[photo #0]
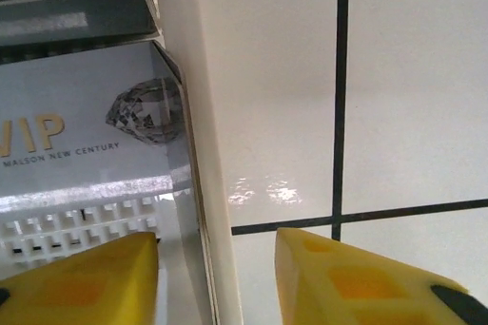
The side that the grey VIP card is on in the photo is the left.
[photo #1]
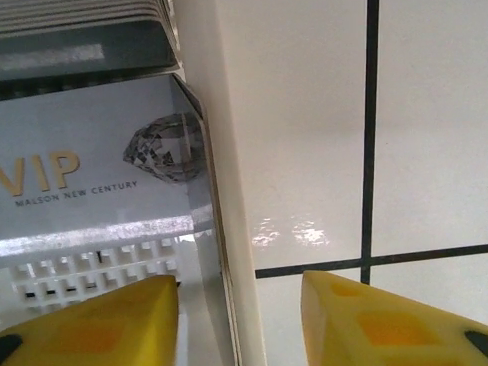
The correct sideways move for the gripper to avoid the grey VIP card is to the right.
